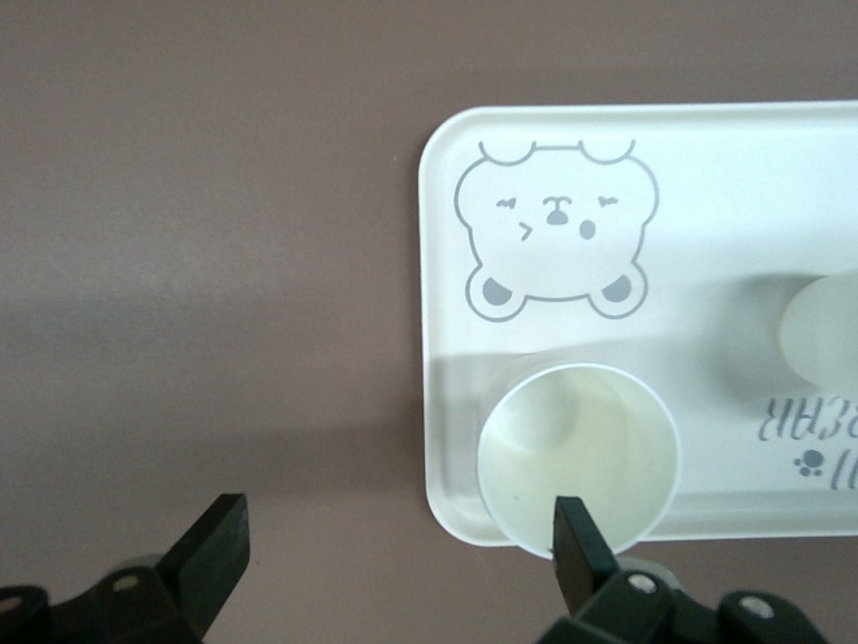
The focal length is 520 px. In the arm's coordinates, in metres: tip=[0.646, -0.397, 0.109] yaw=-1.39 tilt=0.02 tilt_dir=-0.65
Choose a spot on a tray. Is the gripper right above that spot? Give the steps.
Tray: pixel (704, 211)
Spot straight below the gripper: (411, 429)
Gap right in the image ≈ 0.153 m
Gap up in the image ≈ 0.111 m
Image right, in the arm's axes = (cos(yaw), sin(yaw)) = (cos(-1.39), sin(-1.39)) = (0.180, -0.984)
Image up, in the arm's axes = (-sin(yaw), cos(yaw)) = (0.984, 0.180)
Move = gap right × image right + gap up × image up = 0.153 × (0.180, -0.984) + 0.111 × (0.984, 0.180) = (0.137, -0.131) m
Goal = tip + move = (0.646, -0.397) + (0.137, -0.131) = (0.783, -0.528) m
Length of the move = √(0.137² + (-0.131)²) = 0.190 m
Lined up (within 0.02 m)? 0.190 ≥ 0.02, so no
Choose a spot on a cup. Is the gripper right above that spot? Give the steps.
Cup: pixel (818, 338)
Spot straight below the gripper: (411, 429)
Gap right in the image ≈ 0.195 m
Gap up in the image ≈ 0.048 m
Image right, in the arm's axes = (cos(yaw), sin(yaw)) = (cos(-1.39), sin(-1.39)) = (0.180, -0.984)
Image up, in the arm's axes = (-sin(yaw), cos(yaw)) = (0.984, 0.180)
Move = gap right × image right + gap up × image up = 0.195 × (0.180, -0.984) + 0.048 × (0.984, 0.180) = (0.082, -0.183) m
Goal = tip + move = (0.646, -0.397) + (0.082, -0.183) = (0.728, -0.580) m
Length of the move = √(0.082² + (-0.183)²) = 0.201 m
Lined up (within 0.02 m)? 0.201 ≥ 0.02, so no
